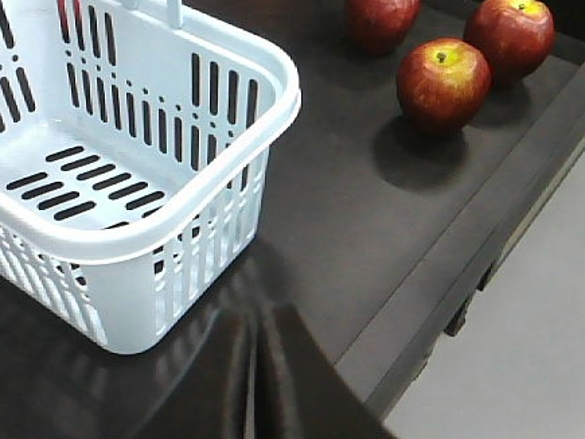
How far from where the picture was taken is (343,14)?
722mm

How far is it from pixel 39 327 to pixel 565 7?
23.44 inches

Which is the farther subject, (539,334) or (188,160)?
(539,334)

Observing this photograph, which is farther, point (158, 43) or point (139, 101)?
point (139, 101)

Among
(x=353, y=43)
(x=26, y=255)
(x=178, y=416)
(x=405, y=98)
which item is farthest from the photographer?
(x=353, y=43)

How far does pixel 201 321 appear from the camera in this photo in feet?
1.485

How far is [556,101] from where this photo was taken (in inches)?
20.85

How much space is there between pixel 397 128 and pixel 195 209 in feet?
1.012

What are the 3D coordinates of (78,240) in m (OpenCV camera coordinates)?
(-0.100, 0.010, 0.304)

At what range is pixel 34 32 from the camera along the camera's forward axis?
1.651 ft

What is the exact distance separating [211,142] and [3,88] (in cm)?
22.7

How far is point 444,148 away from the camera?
58.4cm

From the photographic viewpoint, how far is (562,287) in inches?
55.45

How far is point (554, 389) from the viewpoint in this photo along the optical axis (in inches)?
49.76

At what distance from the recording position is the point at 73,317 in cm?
40.8

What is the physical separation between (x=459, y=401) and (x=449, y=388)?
0.027 meters

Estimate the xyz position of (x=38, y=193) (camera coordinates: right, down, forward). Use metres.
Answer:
(-0.203, -0.021, 0.517)

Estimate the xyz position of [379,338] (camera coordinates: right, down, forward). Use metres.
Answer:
(0.049, 0.067, 0.381)

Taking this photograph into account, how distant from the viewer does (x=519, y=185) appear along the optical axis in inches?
18.50

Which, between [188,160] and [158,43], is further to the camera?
[188,160]

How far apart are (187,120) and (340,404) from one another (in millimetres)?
420

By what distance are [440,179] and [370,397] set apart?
0.817 feet

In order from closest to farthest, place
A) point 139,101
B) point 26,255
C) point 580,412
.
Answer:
point 26,255
point 139,101
point 580,412
